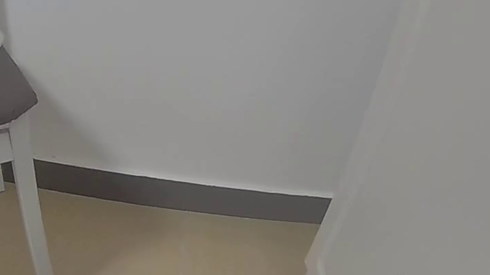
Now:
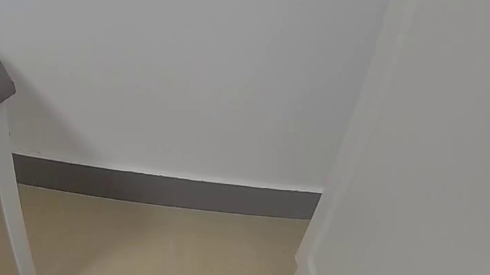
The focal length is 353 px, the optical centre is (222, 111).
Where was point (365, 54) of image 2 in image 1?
[375, 61]
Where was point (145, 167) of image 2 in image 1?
[158, 172]
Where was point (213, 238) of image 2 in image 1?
[225, 241]
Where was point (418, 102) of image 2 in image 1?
[425, 112]
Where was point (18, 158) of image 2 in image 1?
[39, 164]
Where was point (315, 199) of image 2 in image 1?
[326, 204]
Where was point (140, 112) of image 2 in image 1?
[154, 118]
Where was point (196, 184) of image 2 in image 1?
[208, 188]
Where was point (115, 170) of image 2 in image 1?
[129, 175]
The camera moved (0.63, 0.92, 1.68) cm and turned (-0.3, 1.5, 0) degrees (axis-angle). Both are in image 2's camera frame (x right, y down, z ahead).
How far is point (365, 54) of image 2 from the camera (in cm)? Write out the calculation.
Same point in image 1: (375, 61)
Lens distortion: too large to triangulate
Estimated depth ≈ 70.0 cm
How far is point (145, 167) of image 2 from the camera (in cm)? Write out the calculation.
Same point in image 1: (158, 172)
Lens distortion: small
Corrected for the turn = (158, 172) rotated by (0.3, -1.5, 0) degrees = (148, 170)
Disparity in x = 148 - 145 = 3 px, too small to triangulate
Estimated depth ≈ 81.8 cm
